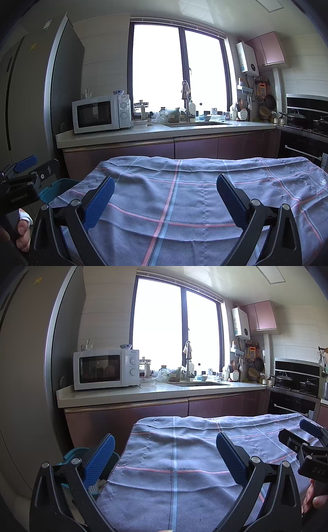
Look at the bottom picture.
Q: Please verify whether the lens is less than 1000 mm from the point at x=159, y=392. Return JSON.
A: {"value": true}
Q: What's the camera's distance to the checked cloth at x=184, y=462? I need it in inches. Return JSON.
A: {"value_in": 10.1}
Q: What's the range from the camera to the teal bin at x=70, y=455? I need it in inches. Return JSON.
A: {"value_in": 11.9}
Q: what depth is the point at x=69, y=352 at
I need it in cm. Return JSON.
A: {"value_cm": 67.7}
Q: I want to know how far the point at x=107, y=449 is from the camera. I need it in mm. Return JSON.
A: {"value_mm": 93}
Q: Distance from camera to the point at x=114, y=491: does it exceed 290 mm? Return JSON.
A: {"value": false}
